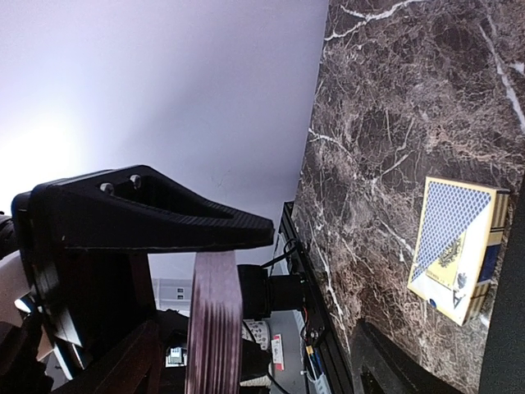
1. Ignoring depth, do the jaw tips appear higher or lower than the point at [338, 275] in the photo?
Lower.
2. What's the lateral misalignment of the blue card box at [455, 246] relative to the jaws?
Right 13.1cm.
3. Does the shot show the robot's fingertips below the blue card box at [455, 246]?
Yep.
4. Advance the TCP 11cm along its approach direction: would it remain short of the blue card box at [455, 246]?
Nope.
